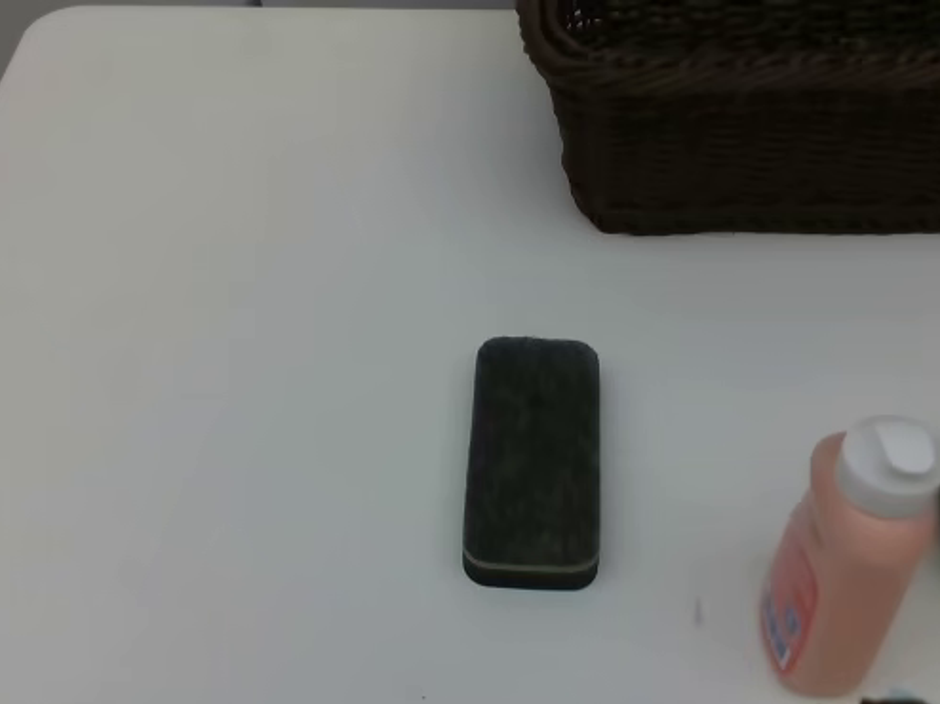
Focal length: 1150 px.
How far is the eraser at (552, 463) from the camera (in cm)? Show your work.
True size ≈ 4.3 cm
Edge pixels: (469, 463), (600, 463)
Size in the image = 600 - 469 = 131 px
Depth = focal length * true size / size in the image = 1150 * 4.3 / 131 = 37.7 cm
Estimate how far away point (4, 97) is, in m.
0.527
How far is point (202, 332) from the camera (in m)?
0.435
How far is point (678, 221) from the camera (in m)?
0.452
